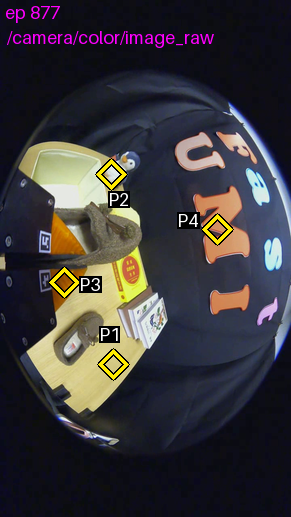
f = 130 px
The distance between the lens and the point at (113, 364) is 16.1 in.
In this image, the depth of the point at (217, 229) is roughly 20.3 in.
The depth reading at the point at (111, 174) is 20.0 in.
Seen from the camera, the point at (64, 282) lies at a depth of 3.6 in.
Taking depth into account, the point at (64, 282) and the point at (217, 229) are 26.3 in apart.
